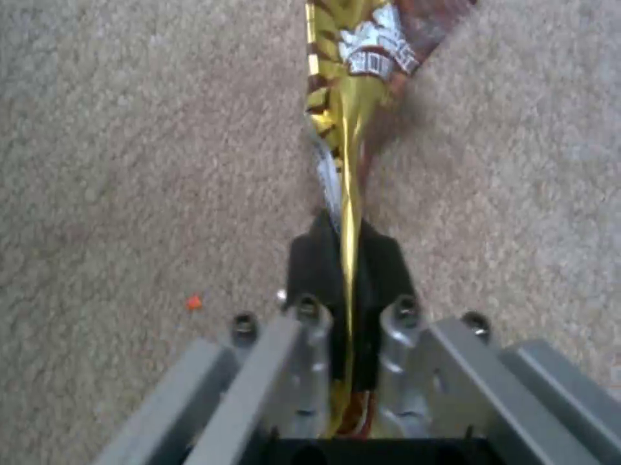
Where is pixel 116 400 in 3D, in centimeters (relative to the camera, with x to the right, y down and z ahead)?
(-7.1, 4.6, 11.4)

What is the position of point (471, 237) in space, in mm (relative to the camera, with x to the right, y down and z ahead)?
(66, 2, 129)

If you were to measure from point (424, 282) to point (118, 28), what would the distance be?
0.155 m

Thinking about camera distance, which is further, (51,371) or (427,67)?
(427,67)

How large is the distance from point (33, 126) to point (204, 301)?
0.091 metres

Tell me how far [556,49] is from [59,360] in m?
0.231

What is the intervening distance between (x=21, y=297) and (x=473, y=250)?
0.178 meters

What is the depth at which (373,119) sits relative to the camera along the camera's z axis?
13.2cm

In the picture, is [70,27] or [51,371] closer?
[51,371]

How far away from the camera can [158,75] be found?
13.6 cm

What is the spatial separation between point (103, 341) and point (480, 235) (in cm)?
15.1

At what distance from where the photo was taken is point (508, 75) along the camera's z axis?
14.2 cm

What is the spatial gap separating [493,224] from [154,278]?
13.8 cm

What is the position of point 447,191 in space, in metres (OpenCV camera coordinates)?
(0.057, -0.013, 0.132)

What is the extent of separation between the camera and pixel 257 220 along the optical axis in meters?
0.128

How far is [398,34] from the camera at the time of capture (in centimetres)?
13.0

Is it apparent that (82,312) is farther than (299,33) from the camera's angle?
No

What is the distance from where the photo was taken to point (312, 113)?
129 millimetres

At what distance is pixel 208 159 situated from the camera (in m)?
0.131

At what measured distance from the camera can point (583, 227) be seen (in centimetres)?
13.2

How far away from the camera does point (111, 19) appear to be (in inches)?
5.47
